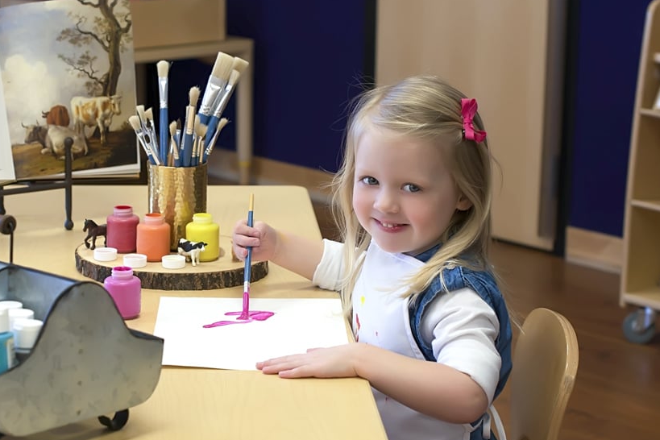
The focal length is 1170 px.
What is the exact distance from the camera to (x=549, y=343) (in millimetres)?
1404

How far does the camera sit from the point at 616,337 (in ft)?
10.9

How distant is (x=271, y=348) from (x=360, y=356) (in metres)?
0.11

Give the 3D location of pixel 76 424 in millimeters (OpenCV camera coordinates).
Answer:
(-238, 192, 1088)

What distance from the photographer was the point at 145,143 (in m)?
1.61

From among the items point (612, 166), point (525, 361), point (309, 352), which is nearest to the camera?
point (309, 352)

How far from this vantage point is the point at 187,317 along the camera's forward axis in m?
1.38

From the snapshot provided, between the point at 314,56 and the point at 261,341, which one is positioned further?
the point at 314,56

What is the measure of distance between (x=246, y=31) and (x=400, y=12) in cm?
92

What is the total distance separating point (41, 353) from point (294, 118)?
4099 millimetres

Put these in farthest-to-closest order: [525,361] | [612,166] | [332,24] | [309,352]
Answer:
[332,24]
[612,166]
[525,361]
[309,352]

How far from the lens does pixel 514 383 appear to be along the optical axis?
151 centimetres

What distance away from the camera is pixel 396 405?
1364mm

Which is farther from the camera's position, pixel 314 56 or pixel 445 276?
pixel 314 56

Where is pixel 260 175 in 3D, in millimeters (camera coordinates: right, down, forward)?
(-312, -201, 5247)

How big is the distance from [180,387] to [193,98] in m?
0.51

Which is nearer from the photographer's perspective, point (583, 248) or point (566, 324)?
point (566, 324)

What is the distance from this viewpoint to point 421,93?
4.52 feet

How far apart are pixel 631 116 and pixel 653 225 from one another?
53cm

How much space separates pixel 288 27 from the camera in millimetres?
4994

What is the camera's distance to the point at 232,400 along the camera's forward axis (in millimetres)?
1159

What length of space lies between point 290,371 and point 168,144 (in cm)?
51

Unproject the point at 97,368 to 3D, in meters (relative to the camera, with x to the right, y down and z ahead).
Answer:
(-0.21, 0.13, 1.03)
